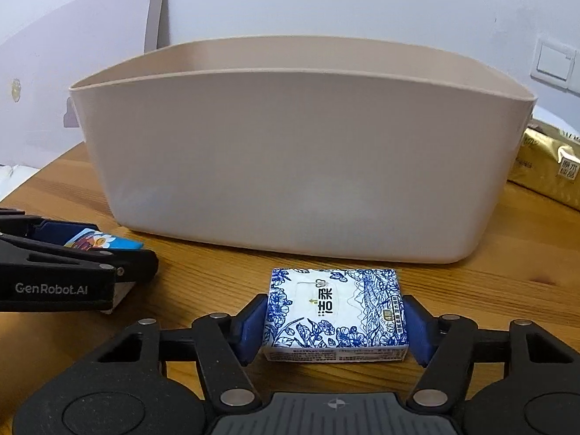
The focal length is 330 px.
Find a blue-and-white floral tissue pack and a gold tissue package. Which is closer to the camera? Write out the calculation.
Blue-and-white floral tissue pack: pixel (334, 313), depth ~ 12.8 cm
Gold tissue package: pixel (566, 172), depth ~ 26.5 cm
Depths: 12.8 < 26.5
Answer: blue-and-white floral tissue pack
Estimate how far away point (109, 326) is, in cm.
15.1
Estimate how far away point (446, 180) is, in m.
0.15
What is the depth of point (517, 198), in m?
0.29
